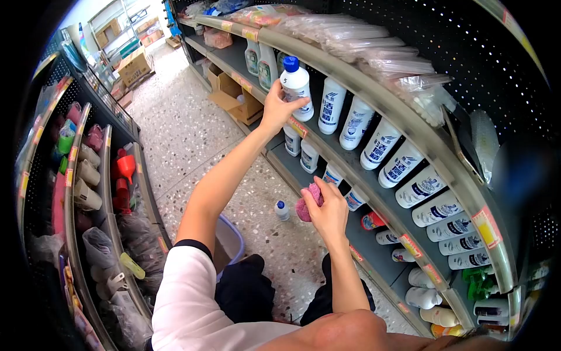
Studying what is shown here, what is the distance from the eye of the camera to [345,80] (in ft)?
0.90

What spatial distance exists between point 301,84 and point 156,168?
1182mm

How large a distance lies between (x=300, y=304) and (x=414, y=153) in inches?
32.10

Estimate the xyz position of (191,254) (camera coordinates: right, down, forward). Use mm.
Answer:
(-132, 104, 202)

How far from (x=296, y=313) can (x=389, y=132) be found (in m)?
0.88

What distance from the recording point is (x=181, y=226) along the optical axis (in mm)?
258

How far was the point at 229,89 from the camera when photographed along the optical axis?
84.2 centimetres

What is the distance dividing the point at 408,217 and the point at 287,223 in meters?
0.59

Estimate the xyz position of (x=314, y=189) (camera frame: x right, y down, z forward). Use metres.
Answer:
(0.050, 0.023, 0.354)

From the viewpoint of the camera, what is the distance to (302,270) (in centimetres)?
79.8

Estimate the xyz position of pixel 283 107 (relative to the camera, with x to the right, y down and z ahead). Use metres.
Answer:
(-0.013, -0.154, 0.372)

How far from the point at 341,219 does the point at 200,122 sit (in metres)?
1.23

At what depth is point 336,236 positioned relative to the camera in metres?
0.32

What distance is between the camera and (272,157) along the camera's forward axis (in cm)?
89.6

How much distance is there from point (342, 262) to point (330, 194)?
136mm

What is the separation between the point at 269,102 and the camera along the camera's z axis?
37.1cm

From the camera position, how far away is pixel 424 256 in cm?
36.8

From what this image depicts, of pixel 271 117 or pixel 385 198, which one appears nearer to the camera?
pixel 271 117

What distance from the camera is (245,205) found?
94.2 centimetres
